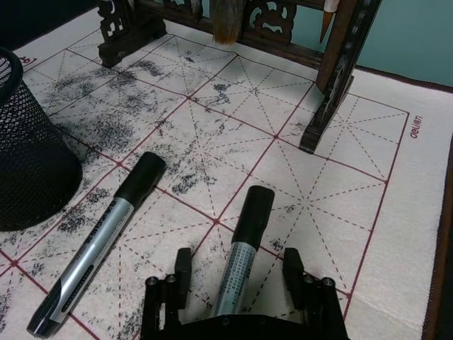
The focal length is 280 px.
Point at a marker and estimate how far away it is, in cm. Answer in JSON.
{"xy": [146, 173], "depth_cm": 22.0}
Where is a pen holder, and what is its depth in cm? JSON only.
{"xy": [39, 170], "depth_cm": 19.1}
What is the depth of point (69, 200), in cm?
22.2
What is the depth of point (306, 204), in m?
0.219
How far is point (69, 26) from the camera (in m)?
0.399
